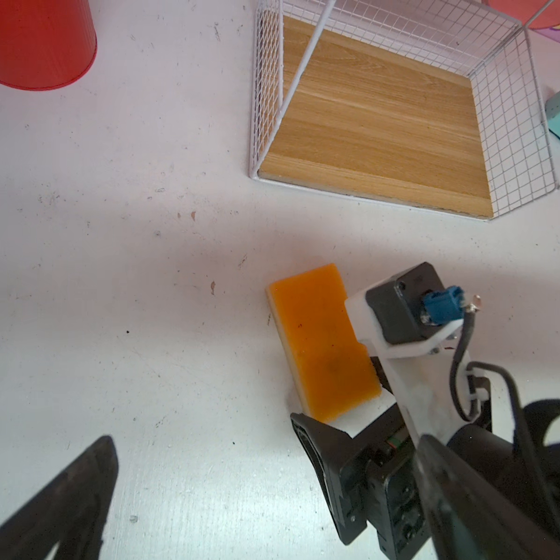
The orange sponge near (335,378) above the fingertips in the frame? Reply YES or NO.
YES

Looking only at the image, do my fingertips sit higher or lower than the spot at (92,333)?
lower

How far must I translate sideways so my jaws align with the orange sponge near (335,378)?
right 0.062 meters

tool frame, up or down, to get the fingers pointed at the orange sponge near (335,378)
down

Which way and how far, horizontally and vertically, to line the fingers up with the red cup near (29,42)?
left 0.171 meters and up 0.128 meters

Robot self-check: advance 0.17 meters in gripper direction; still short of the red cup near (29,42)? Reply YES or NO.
YES

